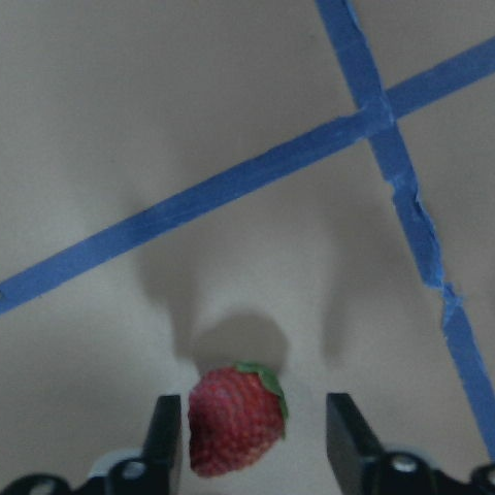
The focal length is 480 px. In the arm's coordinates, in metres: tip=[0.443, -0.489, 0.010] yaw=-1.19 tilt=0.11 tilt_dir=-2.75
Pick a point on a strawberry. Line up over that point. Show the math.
Strawberry: pixel (237, 413)
Where the gripper would land: (253, 421)
Error right in the picture ≈ -0.006 m
Error up in the picture ≈ 0.007 m
Picture right, in the arm's axes = (cos(yaw), sin(yaw)) = (cos(-1.19), sin(-1.19)) = (0.372, -0.928)
Picture up, in the arm's axes = (-sin(yaw), cos(yaw)) = (0.928, 0.372)
Move = error right × picture right + error up × picture up = -0.006 × (0.372, -0.928) + 0.007 × (0.928, 0.372) = (0.004, 0.008) m
New position = tip + move = (0.443, -0.489) + (0.004, 0.008) = (0.447, -0.481) m
Length of the move = √(0.004² + 0.008²) = 0.009 m
Lined up to begin with (within 0.02 m)? 0.009 < 0.02, so yes
